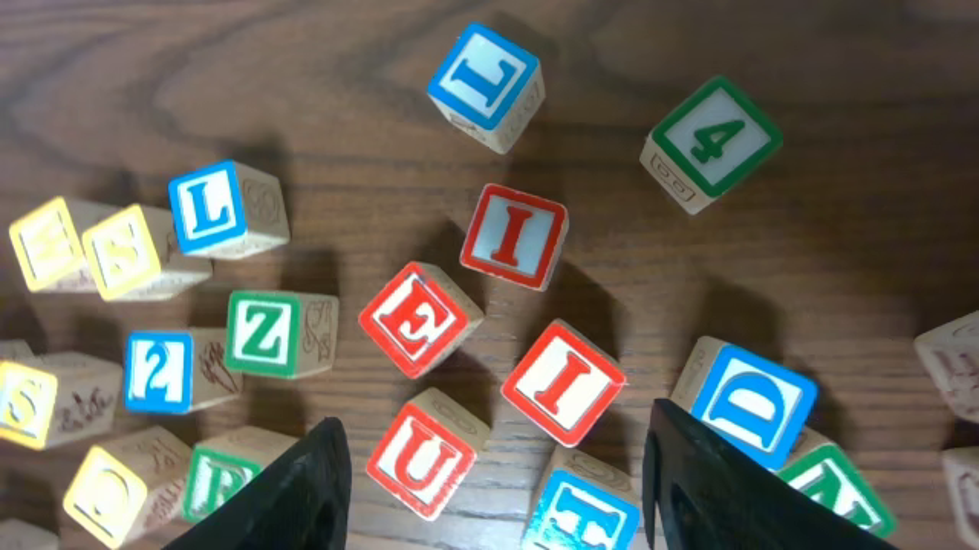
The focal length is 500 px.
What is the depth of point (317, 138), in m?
0.216
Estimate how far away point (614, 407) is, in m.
0.187
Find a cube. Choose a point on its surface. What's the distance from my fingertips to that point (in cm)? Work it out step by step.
Where the fingertips would meet: at (483, 455), depth ≈ 9.5 cm
Cube: at (715, 138), depth ≈ 15.7 cm
Ahead = object depth − fingertip depth = 15.7 − 9.5 = 6.2 cm
Right of the fingertips ≈ 7.3 cm
Down from the fingertips ≈ -7.8 cm
Distance = √(ahead² + right² + down²) = √(6.2² + 7.3² + (-7.8)²) = 12.4 cm
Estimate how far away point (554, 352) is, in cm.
16.1
